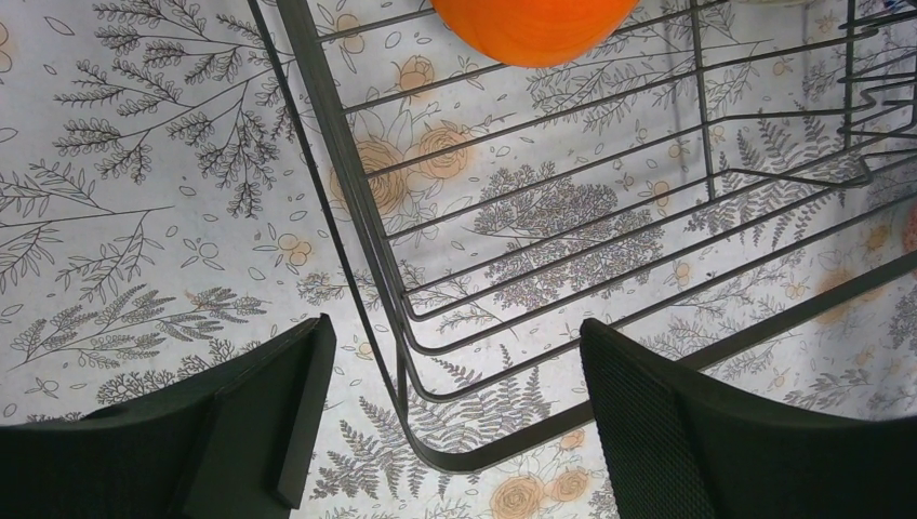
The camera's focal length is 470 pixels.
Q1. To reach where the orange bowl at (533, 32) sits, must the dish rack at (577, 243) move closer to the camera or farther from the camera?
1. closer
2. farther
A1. 1.

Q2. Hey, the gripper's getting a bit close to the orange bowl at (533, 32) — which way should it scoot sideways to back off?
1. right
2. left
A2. 2.

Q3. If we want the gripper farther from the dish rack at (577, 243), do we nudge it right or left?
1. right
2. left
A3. 2.

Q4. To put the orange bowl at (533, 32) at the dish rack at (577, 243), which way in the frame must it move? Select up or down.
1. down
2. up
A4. 1.

